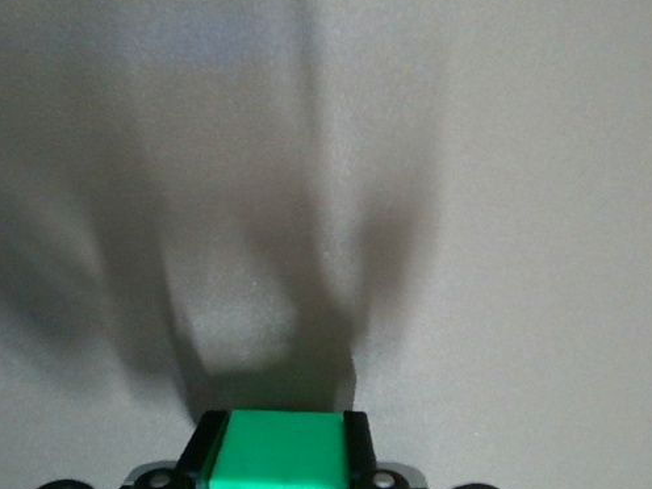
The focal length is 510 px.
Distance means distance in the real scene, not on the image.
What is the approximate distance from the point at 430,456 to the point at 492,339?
0.156 ft

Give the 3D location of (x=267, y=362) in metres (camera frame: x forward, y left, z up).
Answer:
(0.151, 0.018, -0.035)

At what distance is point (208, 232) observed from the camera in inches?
5.28

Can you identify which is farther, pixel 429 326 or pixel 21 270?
pixel 429 326

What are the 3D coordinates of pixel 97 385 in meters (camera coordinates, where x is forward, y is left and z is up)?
(0.147, 0.067, -0.042)

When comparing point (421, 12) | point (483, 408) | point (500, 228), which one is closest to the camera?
point (421, 12)

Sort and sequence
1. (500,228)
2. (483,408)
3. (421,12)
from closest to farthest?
(421,12)
(500,228)
(483,408)

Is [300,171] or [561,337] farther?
[561,337]

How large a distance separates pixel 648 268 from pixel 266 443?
0.122 m

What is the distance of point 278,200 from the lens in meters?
0.133

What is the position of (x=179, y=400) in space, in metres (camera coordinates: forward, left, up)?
(0.152, 0.045, -0.047)

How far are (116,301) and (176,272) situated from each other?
1.9 cm

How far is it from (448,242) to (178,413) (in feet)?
0.316

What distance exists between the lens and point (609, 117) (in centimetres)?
13.5

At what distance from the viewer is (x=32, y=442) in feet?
0.497

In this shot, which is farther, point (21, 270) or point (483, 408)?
point (483, 408)

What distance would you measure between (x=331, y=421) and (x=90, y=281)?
0.251ft

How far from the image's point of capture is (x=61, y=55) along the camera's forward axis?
0.386ft

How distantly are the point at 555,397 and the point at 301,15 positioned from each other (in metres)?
0.139

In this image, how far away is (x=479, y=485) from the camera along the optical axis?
0.360 feet

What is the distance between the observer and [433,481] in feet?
0.571

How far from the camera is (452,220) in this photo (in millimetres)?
140

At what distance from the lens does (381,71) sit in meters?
0.126
